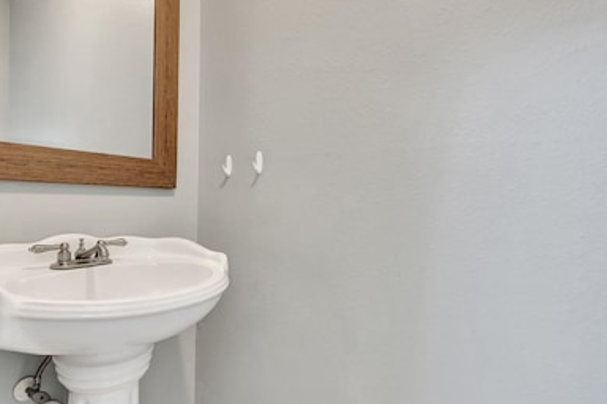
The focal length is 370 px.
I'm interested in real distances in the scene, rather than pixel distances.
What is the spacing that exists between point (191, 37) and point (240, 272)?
33.1 inches

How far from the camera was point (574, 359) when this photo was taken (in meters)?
0.77

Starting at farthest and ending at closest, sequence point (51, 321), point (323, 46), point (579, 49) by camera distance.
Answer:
point (323, 46) → point (579, 49) → point (51, 321)

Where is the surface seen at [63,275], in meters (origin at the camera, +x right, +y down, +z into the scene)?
(-0.60, 0.18, 0.91)

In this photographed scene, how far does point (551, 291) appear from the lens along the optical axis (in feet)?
2.60

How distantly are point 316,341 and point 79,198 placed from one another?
797mm

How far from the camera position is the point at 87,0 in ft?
3.53

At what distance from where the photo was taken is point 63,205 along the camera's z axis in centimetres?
102

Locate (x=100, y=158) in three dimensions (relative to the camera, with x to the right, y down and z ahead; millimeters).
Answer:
(-591, -124, 1074)

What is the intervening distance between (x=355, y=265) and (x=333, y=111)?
44cm

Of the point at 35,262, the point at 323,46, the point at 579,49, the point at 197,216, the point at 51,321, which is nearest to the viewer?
the point at 51,321

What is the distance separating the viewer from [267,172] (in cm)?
118

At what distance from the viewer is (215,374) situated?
1.30 meters

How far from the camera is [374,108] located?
997mm

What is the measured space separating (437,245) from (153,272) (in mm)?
783

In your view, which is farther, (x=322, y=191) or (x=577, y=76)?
(x=322, y=191)

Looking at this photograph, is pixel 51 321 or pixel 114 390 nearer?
pixel 51 321

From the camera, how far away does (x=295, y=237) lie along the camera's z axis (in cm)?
113

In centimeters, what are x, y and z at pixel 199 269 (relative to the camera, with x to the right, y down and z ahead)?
(-30, 19, 105)

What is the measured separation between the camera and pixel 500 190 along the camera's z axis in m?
0.84

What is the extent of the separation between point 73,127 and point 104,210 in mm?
250

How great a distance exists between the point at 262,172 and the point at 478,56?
2.19 ft
